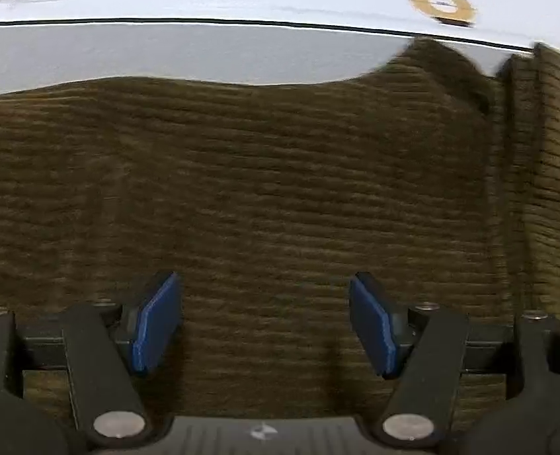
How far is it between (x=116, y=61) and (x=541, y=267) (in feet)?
0.93

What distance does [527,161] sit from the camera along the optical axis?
10.19 inches

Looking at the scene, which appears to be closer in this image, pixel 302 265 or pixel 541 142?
pixel 302 265

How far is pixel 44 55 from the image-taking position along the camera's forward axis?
0.29m

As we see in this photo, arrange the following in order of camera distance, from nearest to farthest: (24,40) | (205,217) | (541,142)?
(205,217) < (541,142) < (24,40)

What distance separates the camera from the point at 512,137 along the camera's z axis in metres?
0.26

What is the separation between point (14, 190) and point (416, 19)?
309 millimetres

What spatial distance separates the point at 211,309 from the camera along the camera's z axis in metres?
0.21

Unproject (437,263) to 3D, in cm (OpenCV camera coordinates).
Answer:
(7.9, 1.9, 23.8)

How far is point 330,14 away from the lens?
13.23 inches

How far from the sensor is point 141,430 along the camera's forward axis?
0.205ft

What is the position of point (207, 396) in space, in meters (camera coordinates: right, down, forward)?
(-0.029, 0.070, 0.193)

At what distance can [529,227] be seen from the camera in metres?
0.25

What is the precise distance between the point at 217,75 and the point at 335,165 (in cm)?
10.6

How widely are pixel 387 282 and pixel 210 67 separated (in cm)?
17.4

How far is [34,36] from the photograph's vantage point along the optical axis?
294 millimetres

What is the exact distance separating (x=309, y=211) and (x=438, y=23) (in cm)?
21.8

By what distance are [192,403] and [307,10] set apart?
278mm

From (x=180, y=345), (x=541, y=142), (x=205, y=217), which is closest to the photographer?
(x=180, y=345)

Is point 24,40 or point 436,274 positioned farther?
point 24,40

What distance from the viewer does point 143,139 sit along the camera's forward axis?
0.23 m

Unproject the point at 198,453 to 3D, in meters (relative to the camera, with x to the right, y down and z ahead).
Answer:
(-0.010, 0.030, 0.059)

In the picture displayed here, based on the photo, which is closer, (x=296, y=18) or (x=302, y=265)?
(x=302, y=265)
